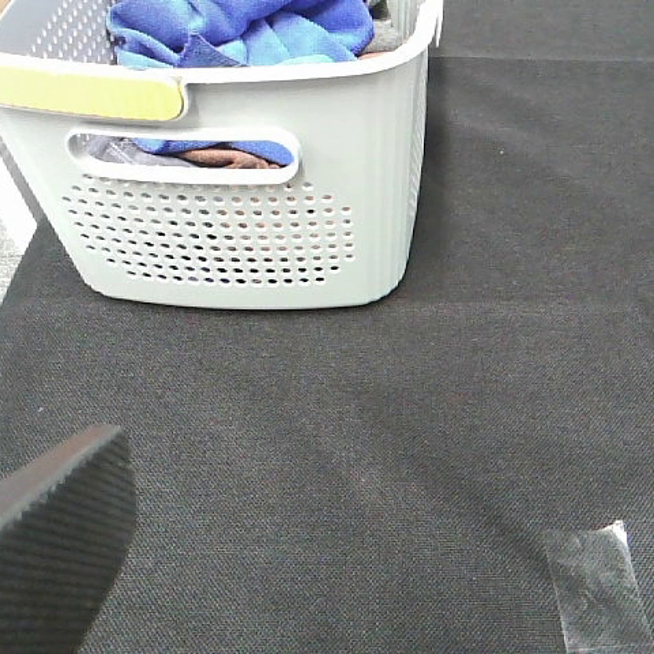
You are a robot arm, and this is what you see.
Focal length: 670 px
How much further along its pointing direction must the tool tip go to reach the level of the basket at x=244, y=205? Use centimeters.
27.7 centimeters

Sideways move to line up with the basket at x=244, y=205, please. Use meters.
left 0.087 meters

